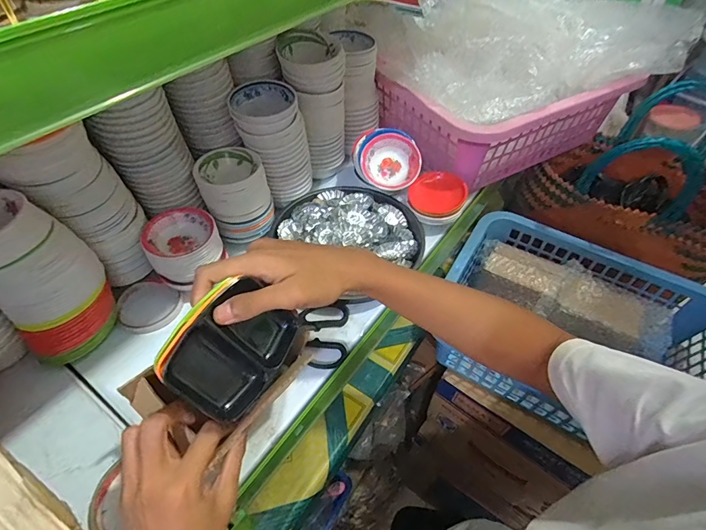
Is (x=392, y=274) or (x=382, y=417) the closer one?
(x=392, y=274)

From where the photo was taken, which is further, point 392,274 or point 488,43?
point 488,43

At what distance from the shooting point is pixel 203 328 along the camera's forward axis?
0.290 metres

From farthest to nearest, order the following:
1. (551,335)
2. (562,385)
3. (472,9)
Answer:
(472,9) → (551,335) → (562,385)

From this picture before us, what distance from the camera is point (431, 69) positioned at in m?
0.620

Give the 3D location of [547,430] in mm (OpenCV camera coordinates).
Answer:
(305, 259, 620)

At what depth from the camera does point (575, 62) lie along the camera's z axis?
614mm

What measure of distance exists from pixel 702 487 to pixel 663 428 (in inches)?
1.50

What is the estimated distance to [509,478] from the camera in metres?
0.770

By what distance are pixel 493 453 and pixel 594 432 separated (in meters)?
0.470

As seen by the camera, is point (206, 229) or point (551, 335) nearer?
point (551, 335)

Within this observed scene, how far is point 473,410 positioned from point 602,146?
1.933ft

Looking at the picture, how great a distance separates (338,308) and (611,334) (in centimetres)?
46.6

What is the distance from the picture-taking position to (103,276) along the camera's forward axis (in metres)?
0.475

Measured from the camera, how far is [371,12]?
69.1 centimetres

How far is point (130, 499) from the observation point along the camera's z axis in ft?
0.913

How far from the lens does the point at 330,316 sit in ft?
1.671

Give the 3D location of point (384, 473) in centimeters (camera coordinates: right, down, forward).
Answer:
(7.9, 53.0, 100.6)

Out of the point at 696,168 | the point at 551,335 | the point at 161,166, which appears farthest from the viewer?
the point at 696,168

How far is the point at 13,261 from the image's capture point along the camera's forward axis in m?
0.376

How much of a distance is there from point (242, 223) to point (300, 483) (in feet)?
1.167

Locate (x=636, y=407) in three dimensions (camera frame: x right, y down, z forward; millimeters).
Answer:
(210, 106, 293)

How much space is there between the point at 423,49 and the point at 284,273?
0.524 m
